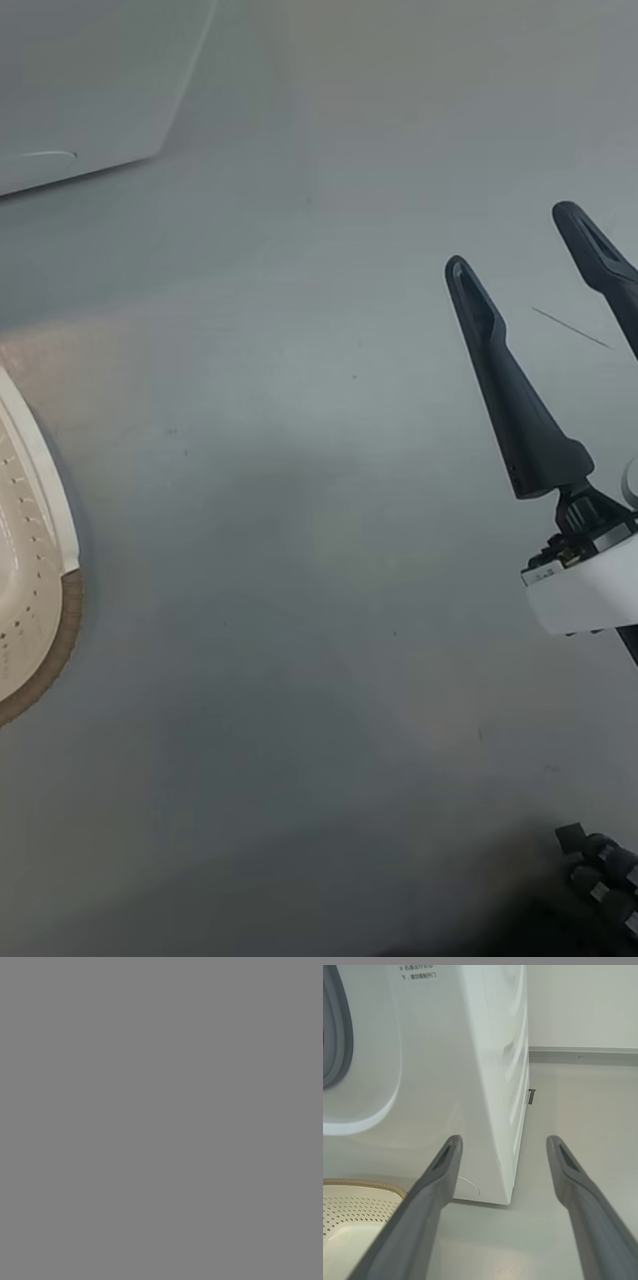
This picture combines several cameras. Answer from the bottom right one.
less depth (the pale wall located at (631,1005) vs the white washing machine located at (460,1074)):
The white washing machine
est. distance the spot at pixel (504,1180) to the spot at pixel (517,1240):
137 millimeters
depth to the spot at pixel (513,1117):
382 millimeters
